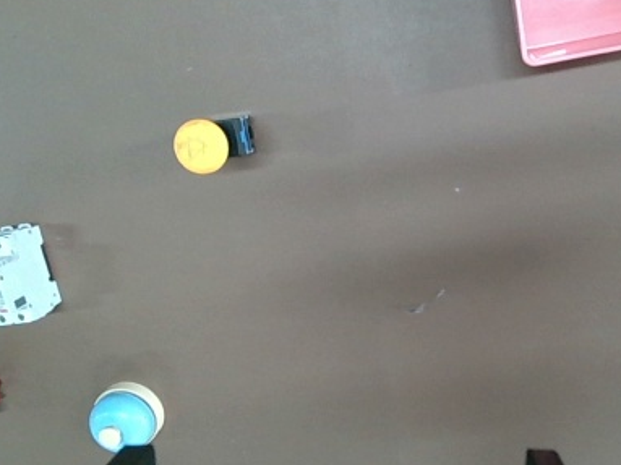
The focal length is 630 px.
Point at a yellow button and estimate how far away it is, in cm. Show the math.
Position in the image: (201, 146)
Opposite edges: (201, 119), (201, 174)
Size in the image = 174 - 119 = 55 px
Actual size ≈ 3.9 cm
Depth = focal length · actual size / size in the image = 630 · 3.9 / 55 = 44.7 cm
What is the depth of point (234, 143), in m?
0.52
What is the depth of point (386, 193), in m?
0.53
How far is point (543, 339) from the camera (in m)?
0.56
